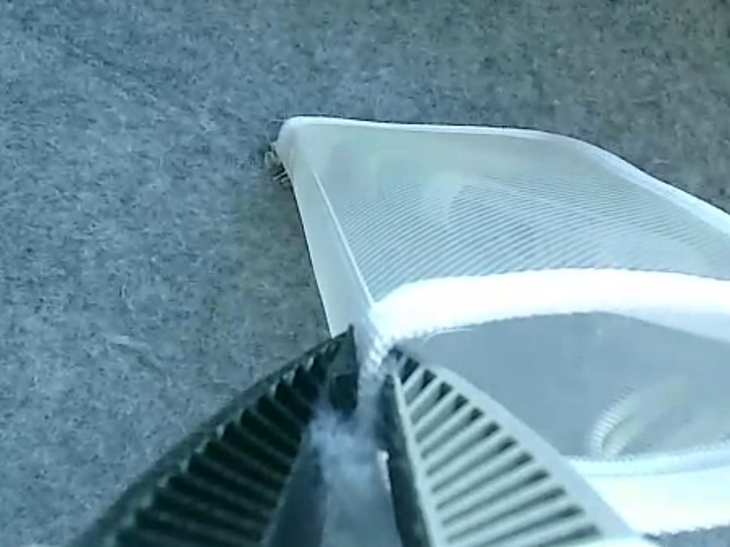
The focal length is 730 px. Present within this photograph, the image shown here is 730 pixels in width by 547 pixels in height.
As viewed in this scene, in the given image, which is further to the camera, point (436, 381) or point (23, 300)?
point (23, 300)

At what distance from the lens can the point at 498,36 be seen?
31.5 centimetres

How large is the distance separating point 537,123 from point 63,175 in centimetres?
19.5

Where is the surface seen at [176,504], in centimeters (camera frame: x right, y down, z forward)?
(-2.3, 2.9, 9.3)

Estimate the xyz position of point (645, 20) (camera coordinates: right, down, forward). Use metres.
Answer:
(0.127, -0.115, 0.327)

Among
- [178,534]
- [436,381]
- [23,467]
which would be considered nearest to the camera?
[178,534]

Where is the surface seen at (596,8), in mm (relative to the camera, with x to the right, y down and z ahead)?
(104, -119, 324)

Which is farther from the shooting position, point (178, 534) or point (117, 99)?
point (117, 99)

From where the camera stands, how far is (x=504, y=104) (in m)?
0.313

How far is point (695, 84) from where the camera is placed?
1.074ft

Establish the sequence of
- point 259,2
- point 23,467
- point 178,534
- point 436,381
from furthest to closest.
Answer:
point 259,2
point 23,467
point 436,381
point 178,534

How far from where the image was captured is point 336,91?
303 mm

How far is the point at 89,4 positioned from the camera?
29.2cm

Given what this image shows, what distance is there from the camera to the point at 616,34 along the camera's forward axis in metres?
0.324

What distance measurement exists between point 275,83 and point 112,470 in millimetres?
163

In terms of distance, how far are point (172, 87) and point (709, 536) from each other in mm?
289

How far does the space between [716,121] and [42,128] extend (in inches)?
11.31

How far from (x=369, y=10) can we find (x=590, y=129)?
10.9cm

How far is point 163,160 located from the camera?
0.951 feet

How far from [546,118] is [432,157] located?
70 millimetres

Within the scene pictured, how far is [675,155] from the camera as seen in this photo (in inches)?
12.71

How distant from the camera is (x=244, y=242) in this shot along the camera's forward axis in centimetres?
29.1

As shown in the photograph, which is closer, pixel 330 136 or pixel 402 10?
pixel 330 136
